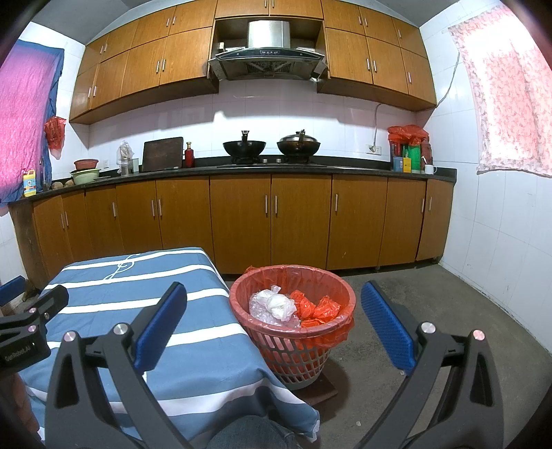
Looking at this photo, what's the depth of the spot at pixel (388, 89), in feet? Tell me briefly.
The spot at pixel (388, 89) sits about 4.3 ft away.
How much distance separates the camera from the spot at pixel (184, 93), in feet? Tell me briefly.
4.8 ft, roughly.
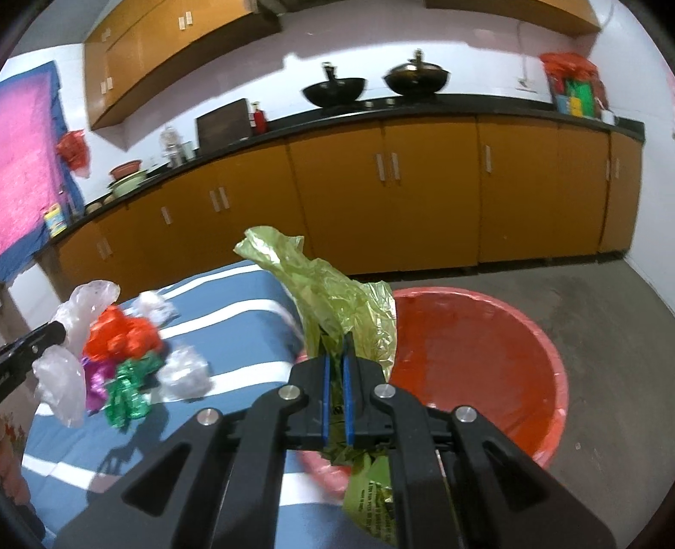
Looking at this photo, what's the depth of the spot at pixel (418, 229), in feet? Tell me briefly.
The spot at pixel (418, 229) sits about 3.5 ft away.
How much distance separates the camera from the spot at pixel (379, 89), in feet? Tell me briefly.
4.0 ft, roughly.
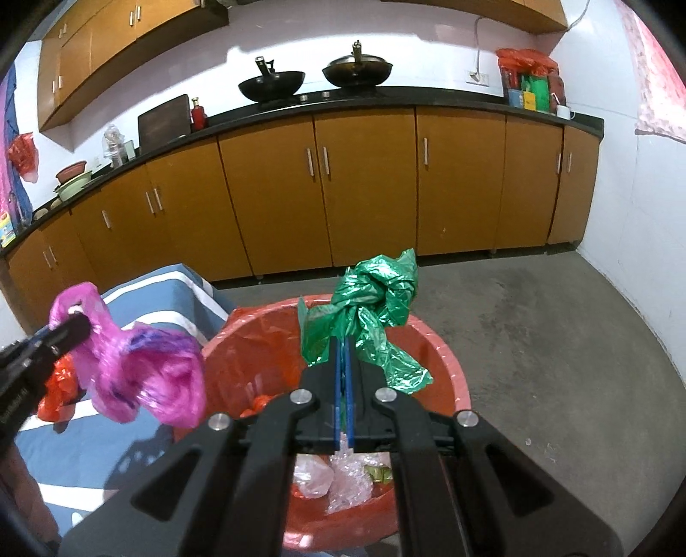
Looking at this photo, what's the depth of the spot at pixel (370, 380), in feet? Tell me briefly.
The spot at pixel (370, 380) sits about 0.3 ft away.
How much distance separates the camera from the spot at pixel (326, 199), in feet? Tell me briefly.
3.3 ft, roughly.
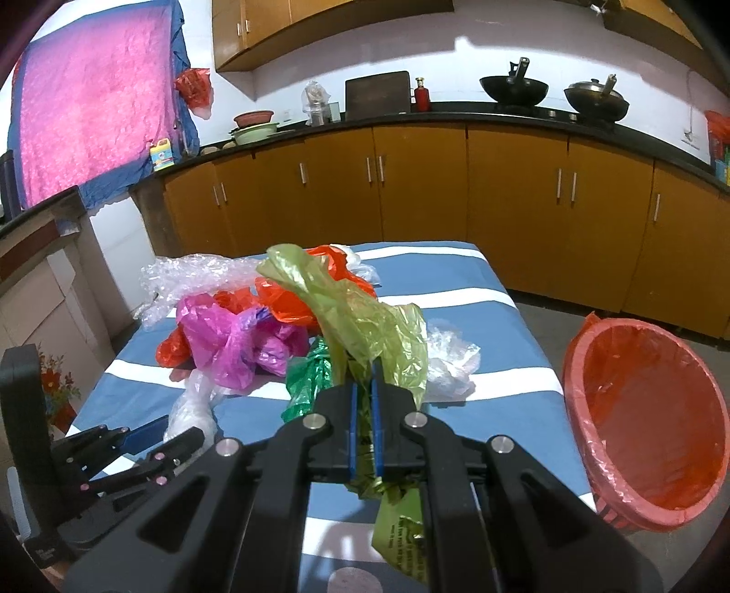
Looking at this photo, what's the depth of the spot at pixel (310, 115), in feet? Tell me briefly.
The spot at pixel (310, 115) sits about 4.7 ft away.
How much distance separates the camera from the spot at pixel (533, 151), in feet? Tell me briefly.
2.5 ft, roughly.
